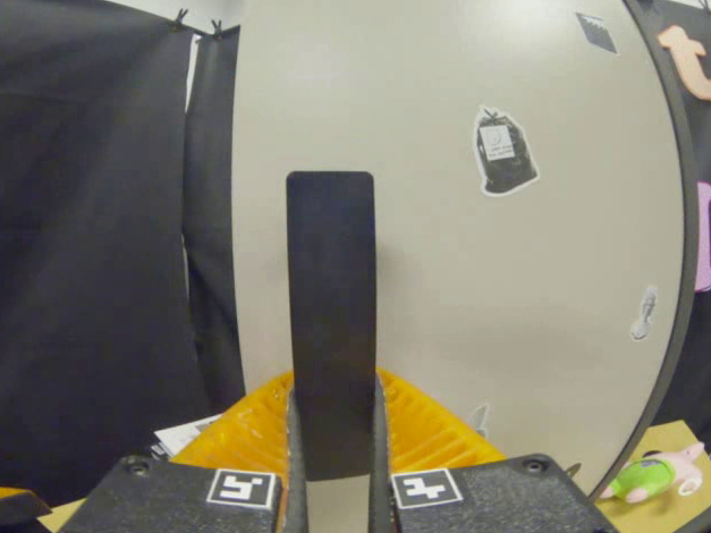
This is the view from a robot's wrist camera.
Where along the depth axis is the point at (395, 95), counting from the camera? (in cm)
About 15.0 cm.
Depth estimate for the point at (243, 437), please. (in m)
About 0.096 m.
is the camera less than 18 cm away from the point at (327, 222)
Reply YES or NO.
YES.
